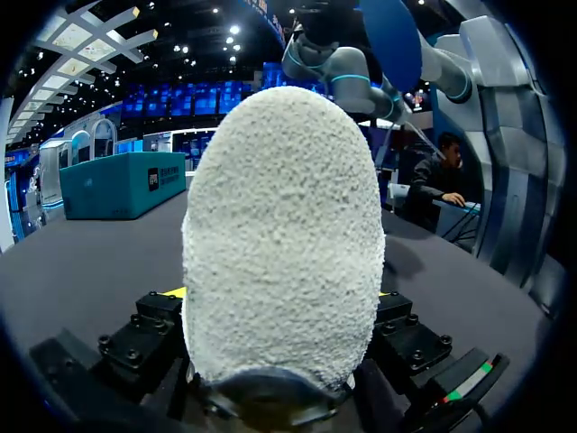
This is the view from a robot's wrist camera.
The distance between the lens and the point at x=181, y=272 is 6.9 in.
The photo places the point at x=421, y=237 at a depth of 11.1 in.
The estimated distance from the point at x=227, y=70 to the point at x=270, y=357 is 257.4 in.
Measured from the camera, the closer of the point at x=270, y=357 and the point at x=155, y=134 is the point at x=270, y=357.
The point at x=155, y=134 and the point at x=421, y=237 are 244.4 in apart.
